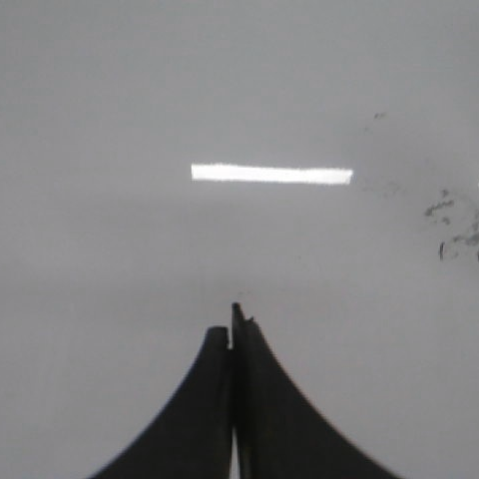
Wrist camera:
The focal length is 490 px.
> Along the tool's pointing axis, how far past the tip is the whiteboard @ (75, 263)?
25.5cm
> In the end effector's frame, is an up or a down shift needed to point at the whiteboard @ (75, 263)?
down
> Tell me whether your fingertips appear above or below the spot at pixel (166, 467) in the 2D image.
above
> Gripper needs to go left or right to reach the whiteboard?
left
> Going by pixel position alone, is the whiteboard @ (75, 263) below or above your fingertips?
above
